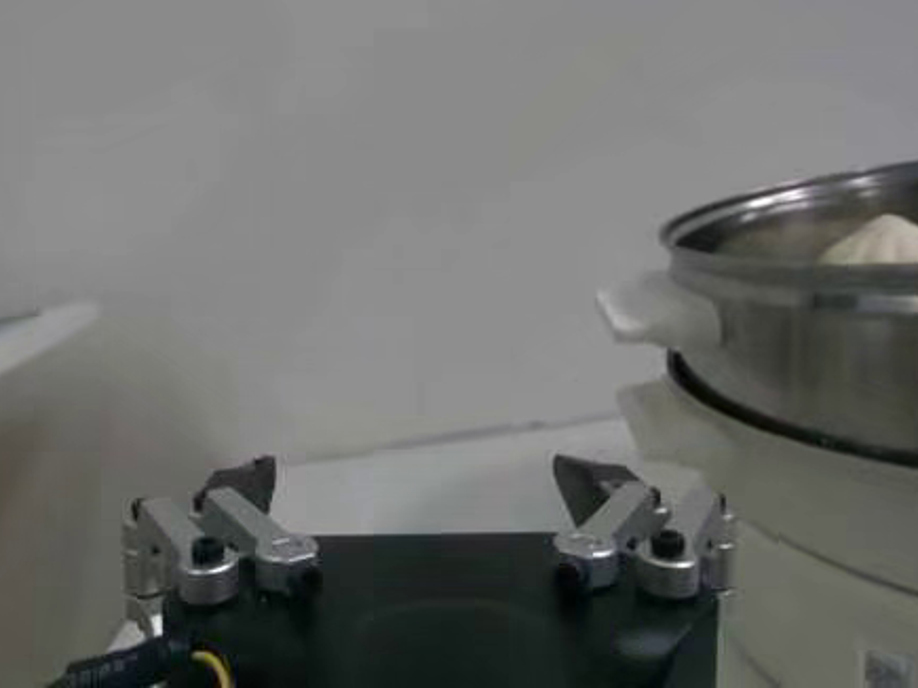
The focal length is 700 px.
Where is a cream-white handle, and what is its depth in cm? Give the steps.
Location: (653, 311)
Opposite edges: (600, 311), (716, 311)
Apparent size = 716 − 600 = 116 px
Physical size ≈ 5.4 cm
Distance = focal length × physical size ÷ apparent size = 700 × 5.4 ÷ 116 = 32.6 cm
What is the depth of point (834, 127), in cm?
59.6
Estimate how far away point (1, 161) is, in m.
0.681
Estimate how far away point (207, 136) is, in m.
0.655
